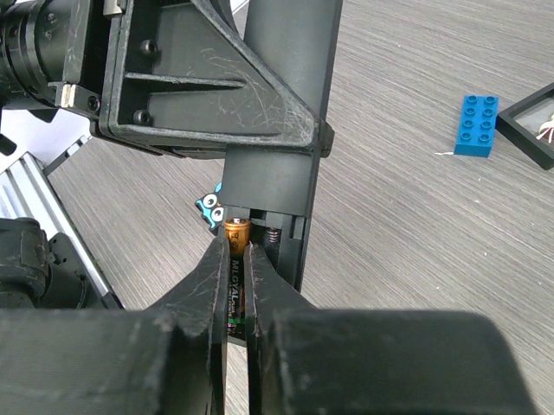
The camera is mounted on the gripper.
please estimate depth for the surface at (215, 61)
15 centimeters
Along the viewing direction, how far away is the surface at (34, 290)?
34 centimeters
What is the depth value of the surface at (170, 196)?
48 centimeters
